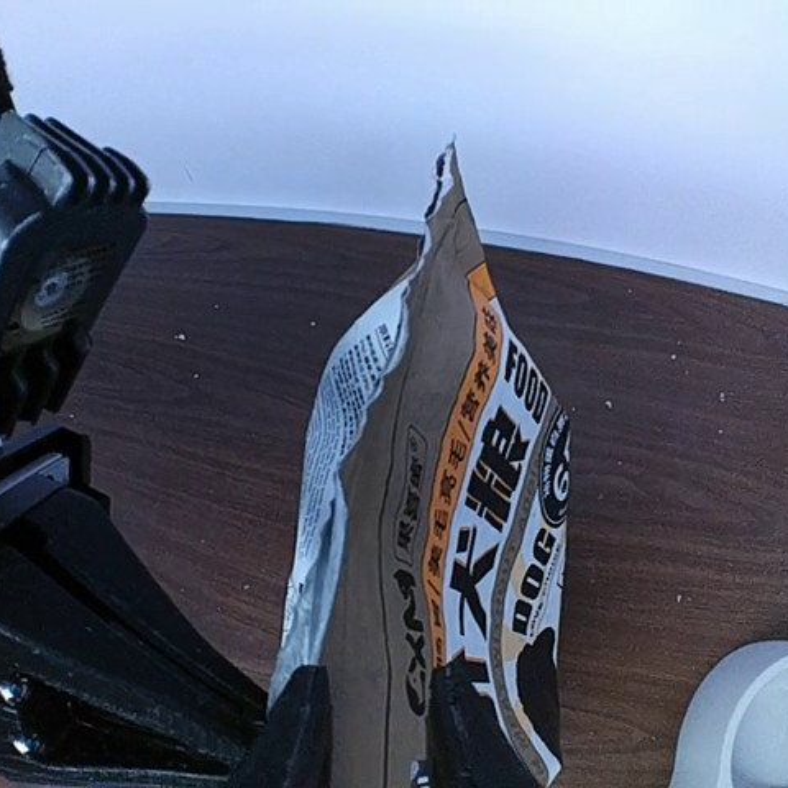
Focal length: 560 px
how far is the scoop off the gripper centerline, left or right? 307 mm to the right
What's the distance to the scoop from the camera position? about 286 mm
